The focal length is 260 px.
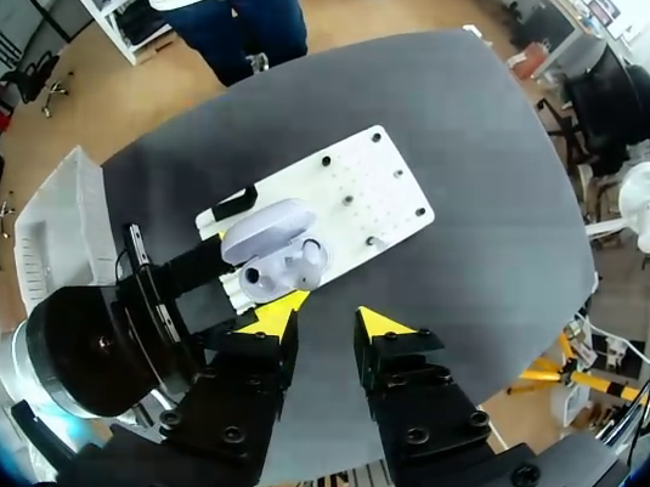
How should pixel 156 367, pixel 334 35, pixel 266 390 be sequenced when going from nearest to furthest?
pixel 266 390, pixel 156 367, pixel 334 35

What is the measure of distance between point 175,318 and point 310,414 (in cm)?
28.3

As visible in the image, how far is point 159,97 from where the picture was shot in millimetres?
1133

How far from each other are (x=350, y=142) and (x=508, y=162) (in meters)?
0.28

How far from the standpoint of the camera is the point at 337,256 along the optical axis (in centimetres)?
32.8

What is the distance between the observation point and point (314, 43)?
115.4cm

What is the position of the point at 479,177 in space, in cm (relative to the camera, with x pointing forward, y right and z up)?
(34.4, 24.3, 9.9)

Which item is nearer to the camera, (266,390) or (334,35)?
(266,390)

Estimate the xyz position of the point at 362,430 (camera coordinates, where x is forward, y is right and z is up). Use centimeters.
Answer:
(32.1, 5.4, -29.5)

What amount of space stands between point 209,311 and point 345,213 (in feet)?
0.77

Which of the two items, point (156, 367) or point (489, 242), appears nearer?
point (156, 367)

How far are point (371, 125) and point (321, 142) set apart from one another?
0.261 feet

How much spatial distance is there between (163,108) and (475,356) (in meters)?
1.72

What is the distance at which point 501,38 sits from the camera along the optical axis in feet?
3.98

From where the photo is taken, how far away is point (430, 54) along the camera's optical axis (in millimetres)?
357

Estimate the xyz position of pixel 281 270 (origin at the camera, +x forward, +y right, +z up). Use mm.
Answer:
(126, -22, -13)

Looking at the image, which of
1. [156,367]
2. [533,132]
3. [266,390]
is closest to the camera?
[266,390]

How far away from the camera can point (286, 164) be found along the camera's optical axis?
341 millimetres

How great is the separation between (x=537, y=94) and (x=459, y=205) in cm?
195.8

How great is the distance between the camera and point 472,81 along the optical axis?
356 mm

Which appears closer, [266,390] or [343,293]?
[266,390]

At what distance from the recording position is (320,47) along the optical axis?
1.15m

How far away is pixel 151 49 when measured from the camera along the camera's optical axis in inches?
43.74
